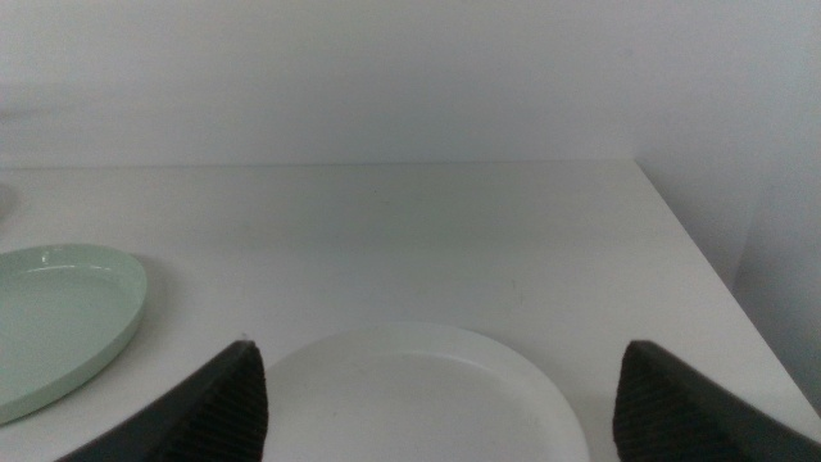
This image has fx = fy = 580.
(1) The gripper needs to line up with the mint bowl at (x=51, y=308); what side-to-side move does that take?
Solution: Something like 26.3 centimeters left.
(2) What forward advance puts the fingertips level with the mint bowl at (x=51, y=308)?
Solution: Close to 26.9 centimeters.
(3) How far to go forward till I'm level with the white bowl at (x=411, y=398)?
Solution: Still 17.4 centimeters.
